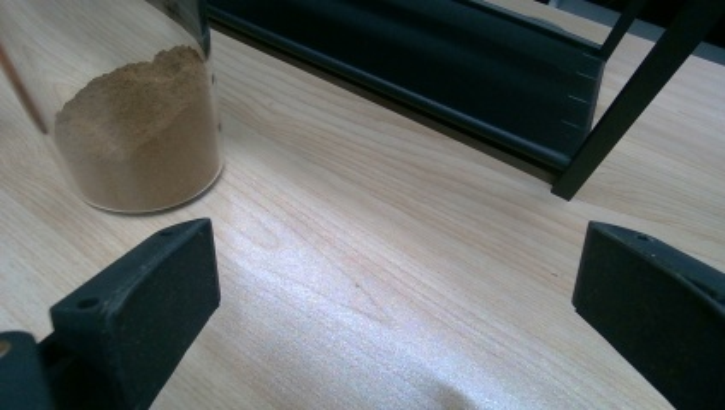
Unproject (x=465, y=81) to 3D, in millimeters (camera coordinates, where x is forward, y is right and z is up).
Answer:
(291, 82, 97)

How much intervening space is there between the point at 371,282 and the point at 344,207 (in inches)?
1.87

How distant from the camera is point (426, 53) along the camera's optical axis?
0.31 metres

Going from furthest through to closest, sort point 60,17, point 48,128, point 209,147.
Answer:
point 209,147, point 48,128, point 60,17

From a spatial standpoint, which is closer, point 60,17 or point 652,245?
point 652,245

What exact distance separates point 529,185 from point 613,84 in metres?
0.19

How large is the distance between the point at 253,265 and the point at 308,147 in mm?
91

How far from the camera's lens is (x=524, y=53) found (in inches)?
13.70

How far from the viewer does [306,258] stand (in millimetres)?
177

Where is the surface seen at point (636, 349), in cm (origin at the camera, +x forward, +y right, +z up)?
(7.6, 5.7, -3.0)

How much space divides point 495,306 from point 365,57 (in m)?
0.21

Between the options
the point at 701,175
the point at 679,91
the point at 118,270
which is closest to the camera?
the point at 118,270

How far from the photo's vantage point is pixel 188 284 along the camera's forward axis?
7.9cm

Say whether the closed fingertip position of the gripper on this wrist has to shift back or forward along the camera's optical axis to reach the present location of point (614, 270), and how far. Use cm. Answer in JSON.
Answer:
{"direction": "back", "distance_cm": 3.2}

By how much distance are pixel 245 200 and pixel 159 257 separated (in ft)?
0.42

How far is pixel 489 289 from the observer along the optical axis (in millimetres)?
183

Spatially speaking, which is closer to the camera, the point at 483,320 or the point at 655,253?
the point at 655,253

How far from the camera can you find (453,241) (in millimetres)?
200

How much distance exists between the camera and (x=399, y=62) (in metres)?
0.29

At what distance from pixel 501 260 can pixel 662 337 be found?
0.417ft

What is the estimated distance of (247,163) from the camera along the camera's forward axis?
0.21 m

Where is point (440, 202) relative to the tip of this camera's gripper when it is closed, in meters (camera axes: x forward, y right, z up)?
(0.107, 0.037, 0.008)

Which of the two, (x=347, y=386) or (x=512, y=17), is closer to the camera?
(x=347, y=386)

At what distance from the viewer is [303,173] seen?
0.22 metres

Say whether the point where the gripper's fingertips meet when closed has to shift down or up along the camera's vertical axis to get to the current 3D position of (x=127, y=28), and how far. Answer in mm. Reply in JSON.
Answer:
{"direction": "up", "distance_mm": 67}

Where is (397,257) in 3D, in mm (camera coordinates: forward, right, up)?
(187, 18, -26)

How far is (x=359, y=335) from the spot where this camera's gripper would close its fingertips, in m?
0.07
